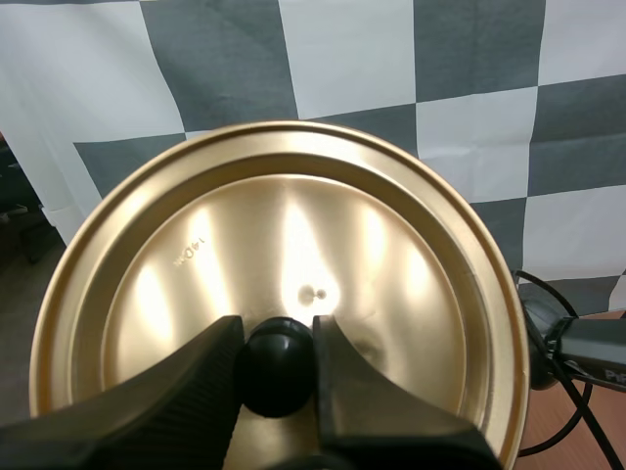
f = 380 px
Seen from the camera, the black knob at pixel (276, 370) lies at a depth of 4.6 in.
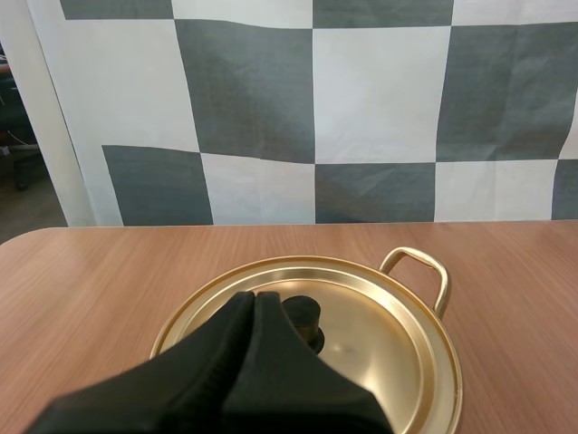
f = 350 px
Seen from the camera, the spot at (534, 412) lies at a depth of 9.1 in.
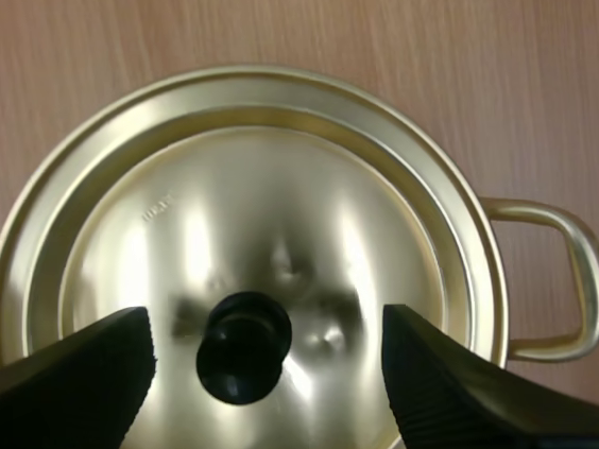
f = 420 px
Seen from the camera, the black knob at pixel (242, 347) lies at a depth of 4.5 in.
